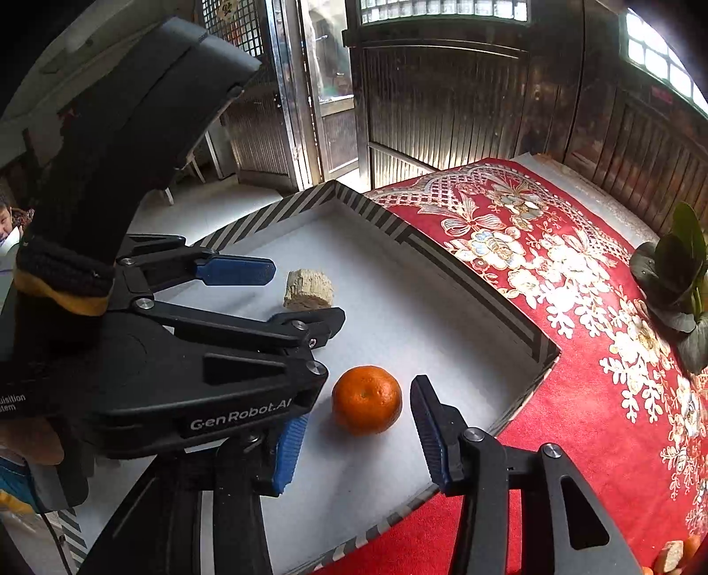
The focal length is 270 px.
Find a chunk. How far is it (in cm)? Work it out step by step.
Position in the image: (308, 289)
Edge pixels: (285, 289), (333, 289)
Span in the image = 333 - 285 = 48 px
Real span: about 2.9 cm
Depth = focal length * real span / span in the image = 270 * 2.9 / 48 = 16.3 cm
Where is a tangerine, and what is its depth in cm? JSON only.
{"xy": [367, 400], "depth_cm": 11.6}
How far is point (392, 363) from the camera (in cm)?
15.5
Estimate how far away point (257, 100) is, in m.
1.319
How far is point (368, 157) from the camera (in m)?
1.007
